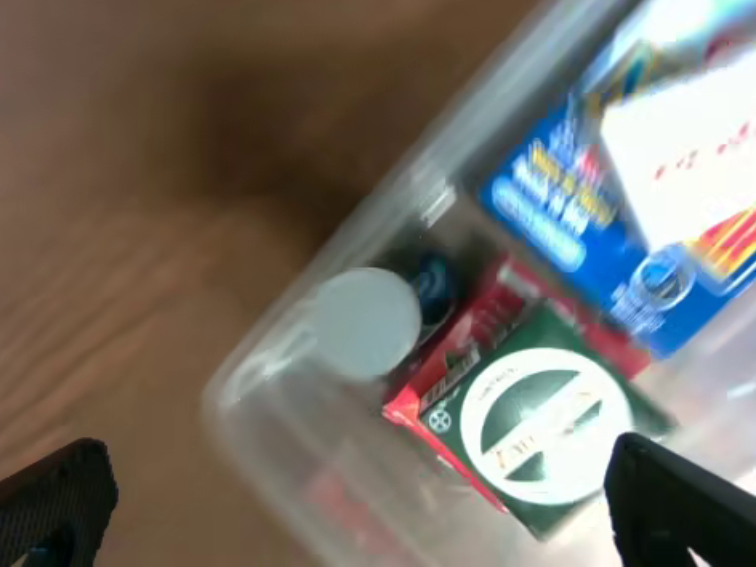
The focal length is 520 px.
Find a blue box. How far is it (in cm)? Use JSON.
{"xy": [599, 247], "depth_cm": 20.5}
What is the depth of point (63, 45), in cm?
27.9
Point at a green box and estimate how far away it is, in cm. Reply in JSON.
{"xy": [543, 423], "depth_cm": 18.2}
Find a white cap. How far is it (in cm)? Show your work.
Position in the image: (365, 321)
Edge pixels: (326, 363), (399, 278)
Size in pixels = √((399 − 326)² + (363 − 278)²) = 112 px
Physical size ≈ 3.2 cm
Distance from the camera = focal length × physical size / size in pixels = 520 × 3.2 / 112 = 14.9 cm
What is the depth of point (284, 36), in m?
0.256
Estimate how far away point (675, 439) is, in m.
0.233
